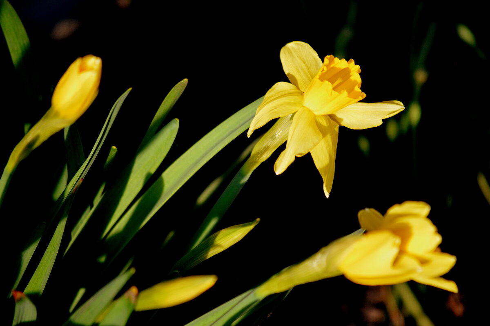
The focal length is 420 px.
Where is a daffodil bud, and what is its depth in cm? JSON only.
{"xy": [62, 105], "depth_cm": 14.4}
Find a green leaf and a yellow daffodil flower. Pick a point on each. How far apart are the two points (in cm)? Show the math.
Green leaf: at (65, 205), depth: about 17.6 cm
Yellow daffodil flower: at (377, 253), depth: about 13.8 cm
Gap in the image plane: about 12.0 cm
Depth gap = 17.6 - 13.8 = 3.8 cm
Distance = sqrt(gap in the image plane^2 + depth gap^2) = sqrt(12.0^2 + 3.8^2) = 12.6 cm
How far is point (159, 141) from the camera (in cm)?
18.1
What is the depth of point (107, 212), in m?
0.192
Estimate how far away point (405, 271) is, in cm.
13.8
